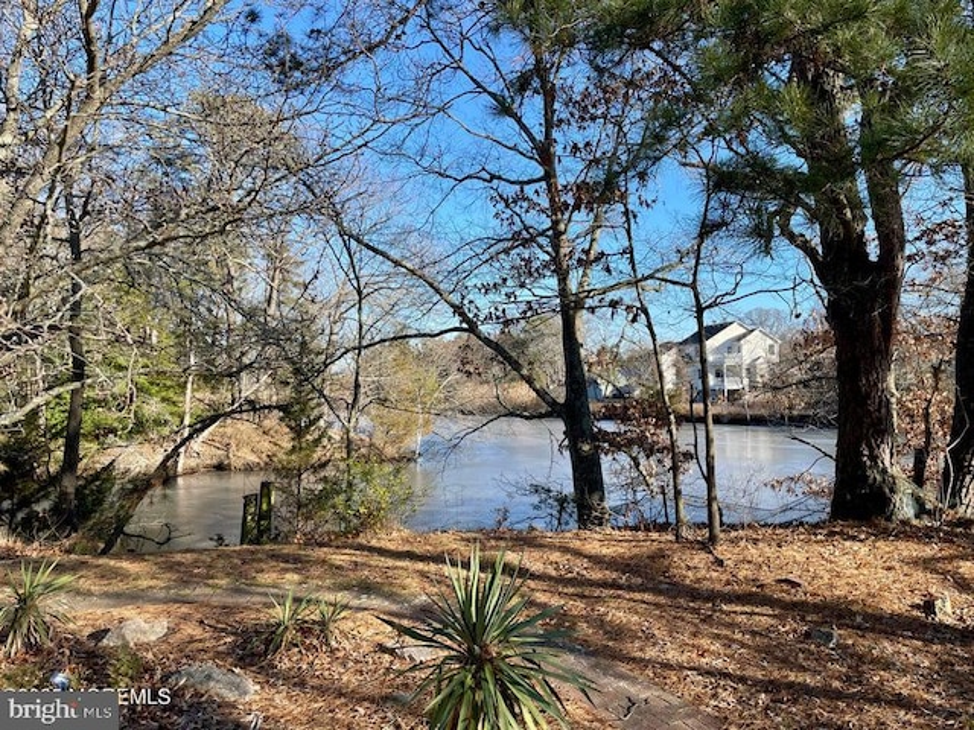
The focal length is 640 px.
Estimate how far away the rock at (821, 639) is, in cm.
332.2
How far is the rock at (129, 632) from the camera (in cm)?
319.7
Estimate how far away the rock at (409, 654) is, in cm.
311.7
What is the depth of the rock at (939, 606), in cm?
366.4
